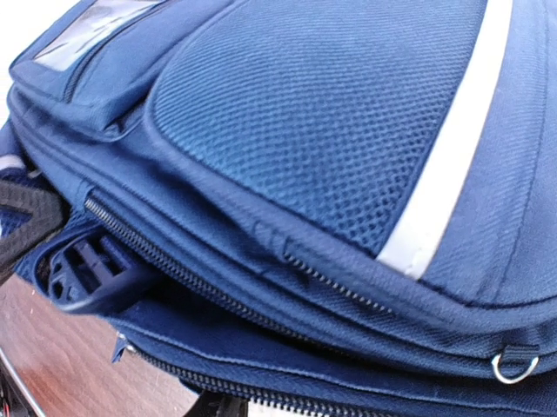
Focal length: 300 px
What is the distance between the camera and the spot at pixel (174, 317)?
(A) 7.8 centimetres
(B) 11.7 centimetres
(A)
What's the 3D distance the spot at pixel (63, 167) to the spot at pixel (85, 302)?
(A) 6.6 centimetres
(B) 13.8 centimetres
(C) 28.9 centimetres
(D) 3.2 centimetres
(A)
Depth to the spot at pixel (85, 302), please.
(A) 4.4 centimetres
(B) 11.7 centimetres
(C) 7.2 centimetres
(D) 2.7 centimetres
(C)
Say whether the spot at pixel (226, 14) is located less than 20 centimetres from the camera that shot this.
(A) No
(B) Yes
(B)
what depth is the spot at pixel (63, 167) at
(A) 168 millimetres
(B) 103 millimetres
(B)
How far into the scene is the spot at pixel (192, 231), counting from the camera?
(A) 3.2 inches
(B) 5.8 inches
(A)
